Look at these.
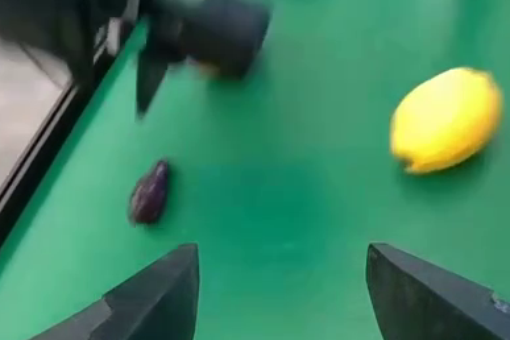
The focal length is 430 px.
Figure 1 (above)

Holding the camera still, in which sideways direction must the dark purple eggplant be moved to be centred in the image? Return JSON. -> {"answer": "right"}
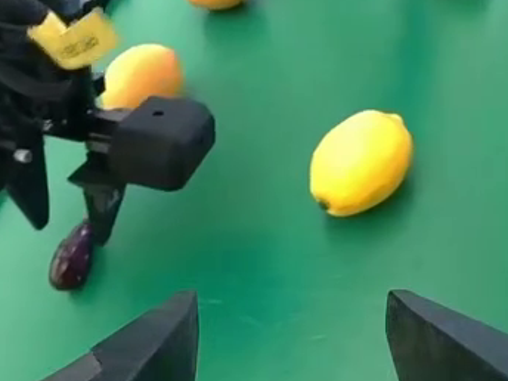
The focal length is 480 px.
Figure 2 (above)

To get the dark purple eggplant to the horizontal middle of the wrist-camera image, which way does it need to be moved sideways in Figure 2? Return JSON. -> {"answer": "right"}
